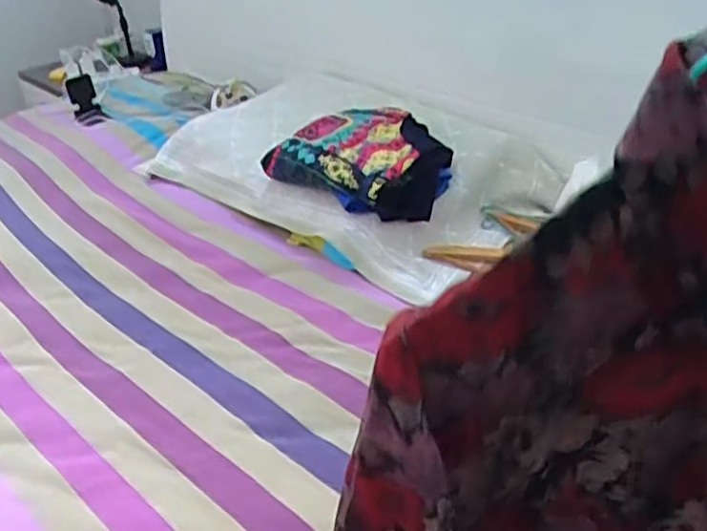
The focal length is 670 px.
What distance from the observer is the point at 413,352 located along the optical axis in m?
0.303

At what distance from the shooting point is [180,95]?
5.919 ft

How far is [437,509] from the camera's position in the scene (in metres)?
0.336

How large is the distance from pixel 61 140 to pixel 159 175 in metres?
0.372

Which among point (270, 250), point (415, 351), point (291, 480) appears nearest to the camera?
point (415, 351)

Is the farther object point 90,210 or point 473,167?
point 90,210

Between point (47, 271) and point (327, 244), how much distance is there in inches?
19.21

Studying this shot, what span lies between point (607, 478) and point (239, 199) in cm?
93.2

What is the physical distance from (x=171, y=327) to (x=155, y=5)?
1.714 metres

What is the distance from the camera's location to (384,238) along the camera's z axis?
3.328 feet

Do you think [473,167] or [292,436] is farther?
[473,167]

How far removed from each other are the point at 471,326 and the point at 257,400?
540 mm

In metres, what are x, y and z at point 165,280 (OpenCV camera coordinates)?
(-0.302, 0.024, 1.076)

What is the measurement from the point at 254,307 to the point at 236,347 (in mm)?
89

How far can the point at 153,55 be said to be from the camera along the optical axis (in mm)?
2376

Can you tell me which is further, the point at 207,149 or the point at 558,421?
the point at 207,149

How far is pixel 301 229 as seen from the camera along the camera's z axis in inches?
43.25

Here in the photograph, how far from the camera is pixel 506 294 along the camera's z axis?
0.303 m

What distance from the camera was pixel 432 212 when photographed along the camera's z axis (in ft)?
3.493

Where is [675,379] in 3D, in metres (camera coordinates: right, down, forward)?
(0.178, 0.063, 0.369)

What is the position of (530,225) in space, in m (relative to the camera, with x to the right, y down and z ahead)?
(0.291, -0.065, 1.105)

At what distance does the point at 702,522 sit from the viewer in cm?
42.3

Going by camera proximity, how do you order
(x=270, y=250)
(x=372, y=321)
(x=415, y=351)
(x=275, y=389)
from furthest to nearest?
(x=270, y=250) > (x=372, y=321) > (x=275, y=389) > (x=415, y=351)
